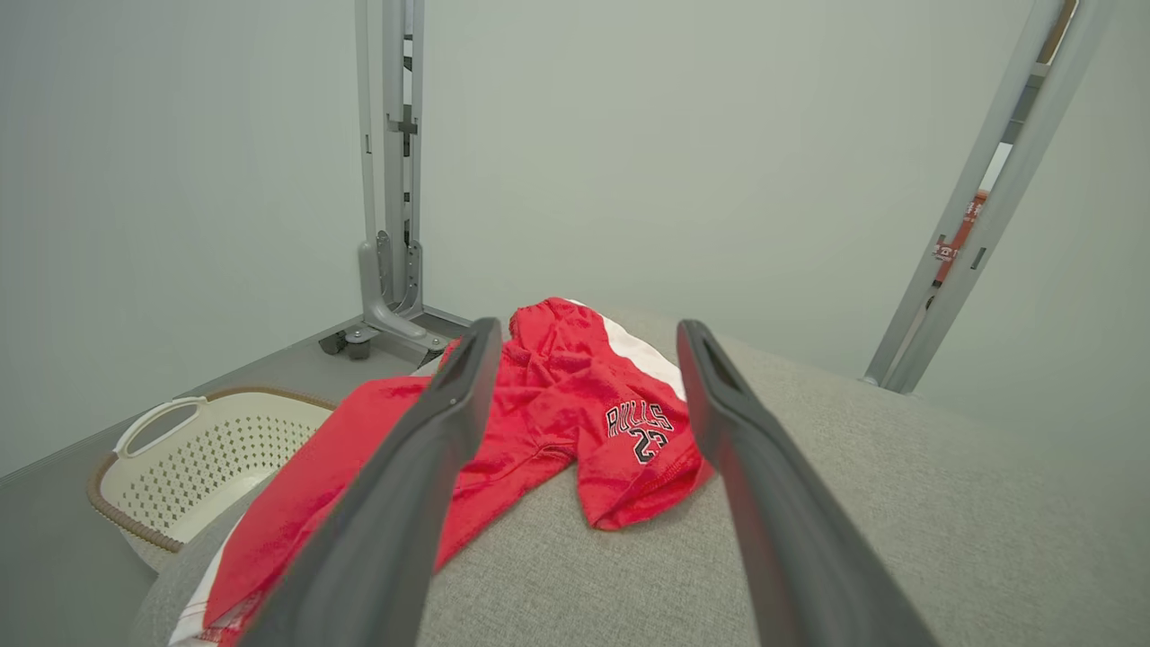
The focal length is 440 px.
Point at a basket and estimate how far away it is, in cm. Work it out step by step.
Location: (165, 483)
Edge pixels: (115, 523), (271, 389)
Span in the image = sqrt((271 - 115)**2 + (523 - 389)**2) = 206 px
Real span ~ 24.4 cm
Distance = focal length * real span / span in the image = 440 * 24.4 / 206 = 52.1 cm
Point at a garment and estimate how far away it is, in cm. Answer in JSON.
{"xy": [588, 407], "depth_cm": 32.8}
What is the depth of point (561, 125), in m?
0.823
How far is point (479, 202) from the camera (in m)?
0.949
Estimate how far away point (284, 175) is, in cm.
72.7
